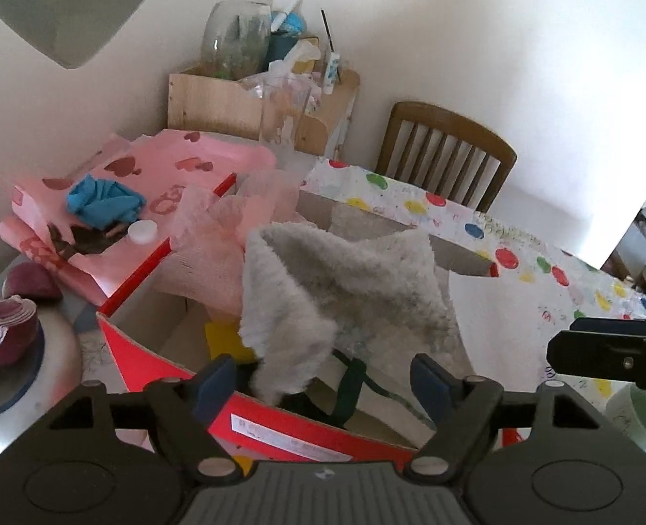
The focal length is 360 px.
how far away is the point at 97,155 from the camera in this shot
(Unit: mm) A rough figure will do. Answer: 490
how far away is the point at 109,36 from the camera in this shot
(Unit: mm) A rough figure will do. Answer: 147
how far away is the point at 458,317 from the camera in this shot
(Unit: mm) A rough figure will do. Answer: 259
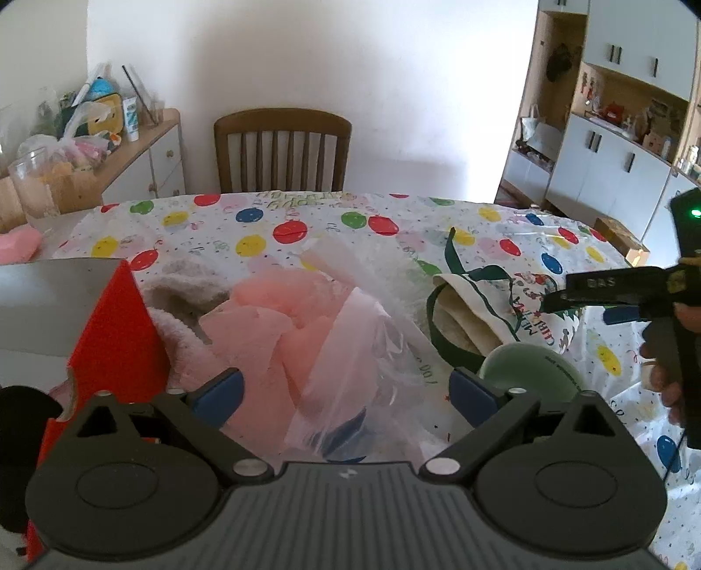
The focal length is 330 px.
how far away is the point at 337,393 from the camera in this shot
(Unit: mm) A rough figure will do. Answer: 142
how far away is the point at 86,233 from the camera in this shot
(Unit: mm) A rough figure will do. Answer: 361
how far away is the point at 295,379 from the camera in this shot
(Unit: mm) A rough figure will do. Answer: 152
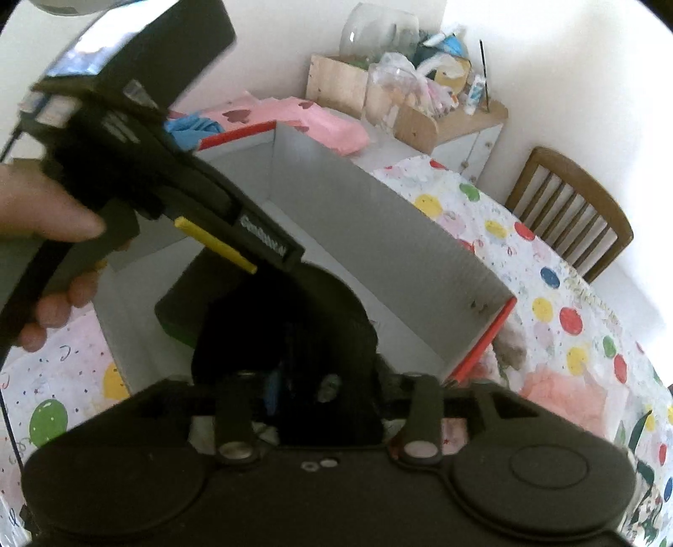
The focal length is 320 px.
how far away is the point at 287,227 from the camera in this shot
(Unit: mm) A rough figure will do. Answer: 334
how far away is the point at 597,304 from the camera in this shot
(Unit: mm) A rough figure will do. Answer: 357
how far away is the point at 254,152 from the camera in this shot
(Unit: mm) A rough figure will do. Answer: 290
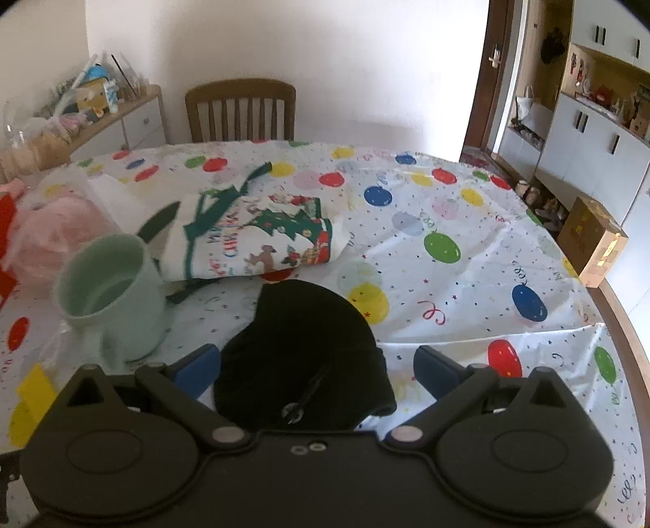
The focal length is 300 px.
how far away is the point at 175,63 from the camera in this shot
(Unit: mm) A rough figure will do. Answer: 849
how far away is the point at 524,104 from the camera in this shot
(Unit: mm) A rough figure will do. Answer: 1892
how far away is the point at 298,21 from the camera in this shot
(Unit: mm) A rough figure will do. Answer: 777
